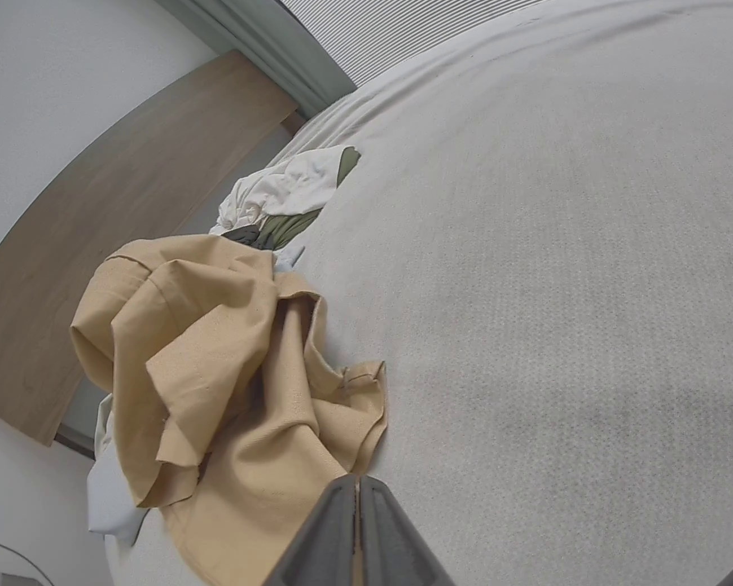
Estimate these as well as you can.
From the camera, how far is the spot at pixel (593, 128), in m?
approx. 0.149 m

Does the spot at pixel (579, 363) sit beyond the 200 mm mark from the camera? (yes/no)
no

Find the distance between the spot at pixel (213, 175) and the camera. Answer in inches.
approx. 34.4 in

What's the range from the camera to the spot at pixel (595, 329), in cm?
approx. 9.1 cm

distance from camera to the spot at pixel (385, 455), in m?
approx. 0.111 m

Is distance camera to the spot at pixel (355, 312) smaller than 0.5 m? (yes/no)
yes

